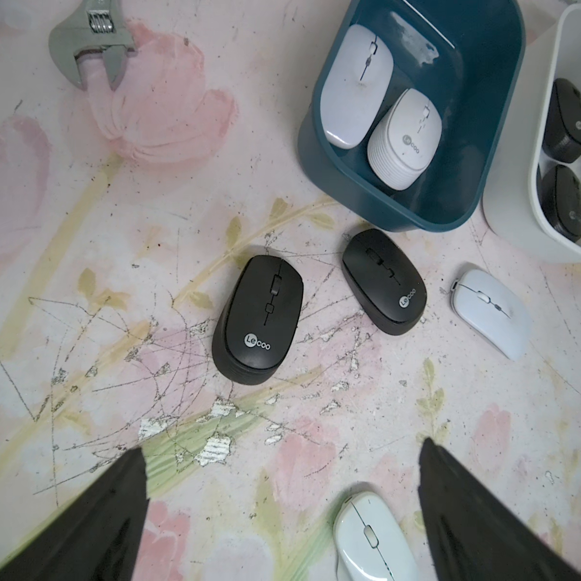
Q: If I push the teal storage box near (x=453, y=43) from its right side, will it move toward the centre or away from the centre of the photo?
A: Toward the centre.
Q: Suppose a camera move to centre the glossy white mouse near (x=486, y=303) is too large. Which side of centre will the glossy white mouse end up on, right or left?
A: Left.
Q: Relative to the gripper, which way, left or right in the camera view, is the glossy white mouse's sideways misalignment?
A: Right.
